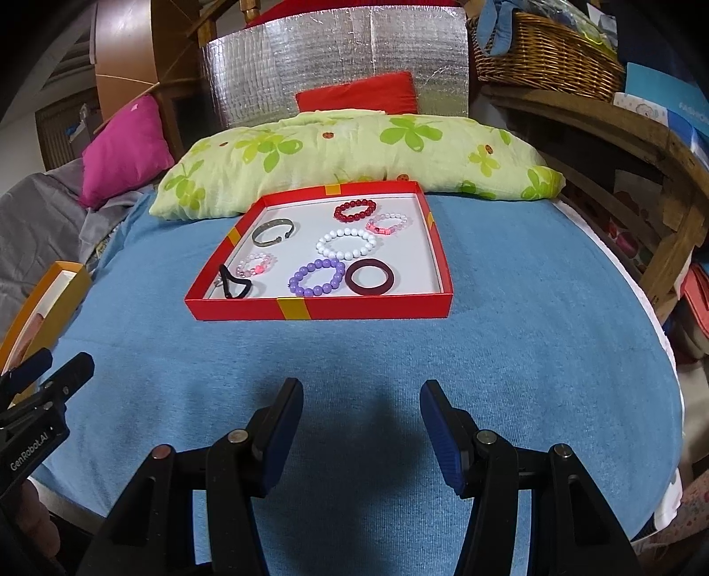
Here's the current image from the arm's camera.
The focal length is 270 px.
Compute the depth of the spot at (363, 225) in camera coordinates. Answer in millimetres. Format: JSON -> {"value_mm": 350}
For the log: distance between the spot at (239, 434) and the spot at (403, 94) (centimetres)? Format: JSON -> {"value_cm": 100.1}
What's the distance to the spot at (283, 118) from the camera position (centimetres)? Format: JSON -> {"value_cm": 82.4}
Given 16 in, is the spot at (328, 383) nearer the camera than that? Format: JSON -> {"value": true}
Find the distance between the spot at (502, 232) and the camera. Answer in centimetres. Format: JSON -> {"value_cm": 33.2}
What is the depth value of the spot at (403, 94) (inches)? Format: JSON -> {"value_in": 27.0}
